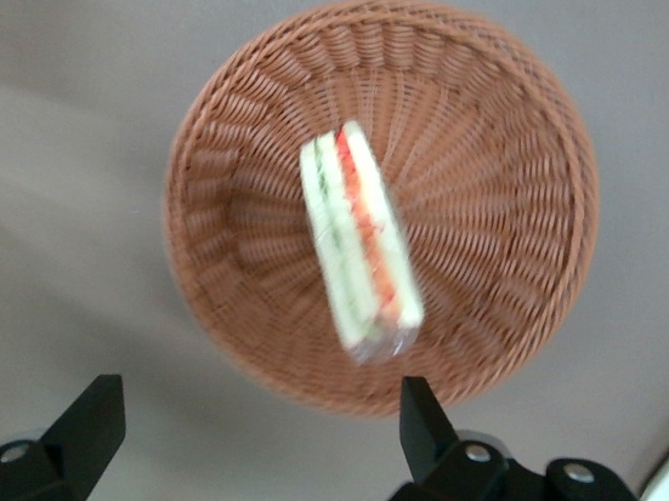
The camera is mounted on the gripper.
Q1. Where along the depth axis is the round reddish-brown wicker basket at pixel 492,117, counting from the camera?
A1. That's 330 mm.

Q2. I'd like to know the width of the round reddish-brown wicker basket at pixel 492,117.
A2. About 285 mm across.

